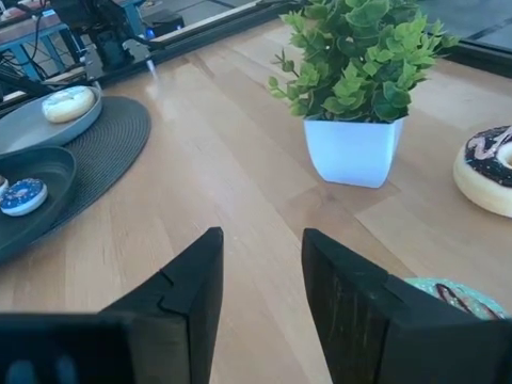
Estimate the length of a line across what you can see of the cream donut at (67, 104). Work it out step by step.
Physical size ≈ 8.2 cm
Opposite edges: (44, 112), (95, 95)
Size in the image = √((95 − 44)² + (112 − 95)²) = 54 px
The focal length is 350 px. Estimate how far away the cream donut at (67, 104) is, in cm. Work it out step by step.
Depth = focal length × physical size ÷ size in the image = 350 × 8.2 ÷ 54 = 53.1 cm
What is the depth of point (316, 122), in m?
0.250
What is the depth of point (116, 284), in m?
0.273
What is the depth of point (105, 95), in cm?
60.0
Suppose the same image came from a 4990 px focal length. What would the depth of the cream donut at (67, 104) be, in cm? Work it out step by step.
Depth = focal length × physical size ÷ size in the image = 4990 × 8.2 ÷ 54 = 757.7 cm
